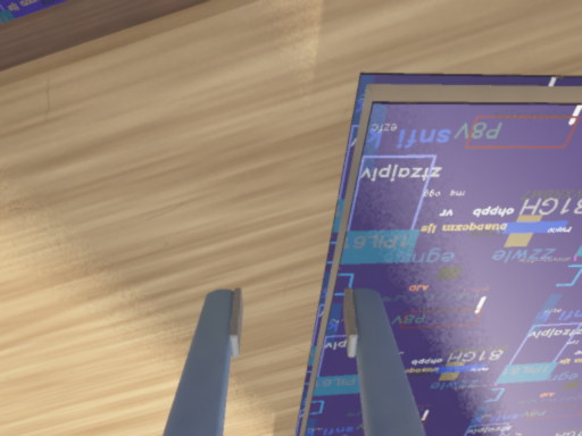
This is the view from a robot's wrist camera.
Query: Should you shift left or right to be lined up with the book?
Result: Right
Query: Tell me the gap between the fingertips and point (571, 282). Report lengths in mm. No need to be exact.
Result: 76 millimeters
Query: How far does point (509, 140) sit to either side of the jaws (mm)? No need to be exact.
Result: 43 millimeters right
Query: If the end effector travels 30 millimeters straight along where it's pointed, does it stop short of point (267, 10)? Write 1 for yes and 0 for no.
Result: 0
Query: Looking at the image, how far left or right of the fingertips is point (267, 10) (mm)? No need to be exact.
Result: 5 millimeters left
